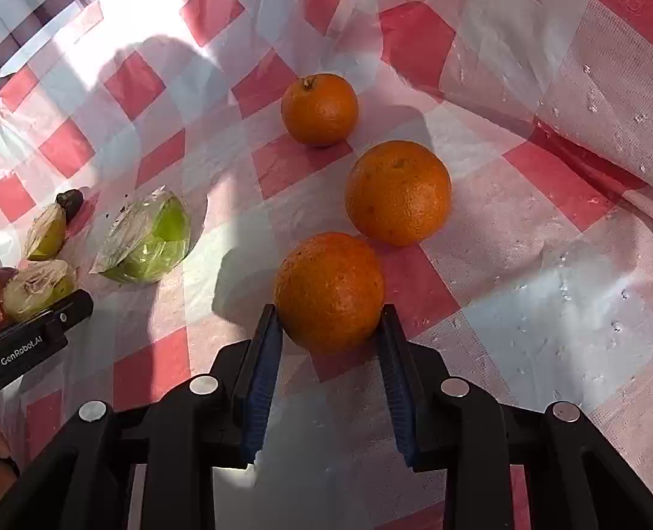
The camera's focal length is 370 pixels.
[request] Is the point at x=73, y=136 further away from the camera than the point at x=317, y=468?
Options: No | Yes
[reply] Yes
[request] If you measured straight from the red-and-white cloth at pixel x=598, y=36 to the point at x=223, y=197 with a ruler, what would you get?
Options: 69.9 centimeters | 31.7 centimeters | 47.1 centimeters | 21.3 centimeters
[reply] 21.3 centimeters
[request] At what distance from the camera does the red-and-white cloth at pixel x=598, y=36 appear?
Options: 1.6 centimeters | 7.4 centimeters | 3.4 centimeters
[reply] 7.4 centimeters
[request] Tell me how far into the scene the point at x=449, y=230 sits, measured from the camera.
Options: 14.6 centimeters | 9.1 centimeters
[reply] 14.6 centimeters
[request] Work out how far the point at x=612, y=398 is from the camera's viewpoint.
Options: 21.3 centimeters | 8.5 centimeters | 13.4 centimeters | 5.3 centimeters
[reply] 8.5 centimeters
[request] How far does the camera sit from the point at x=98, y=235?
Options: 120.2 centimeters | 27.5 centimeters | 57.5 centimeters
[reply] 27.5 centimeters
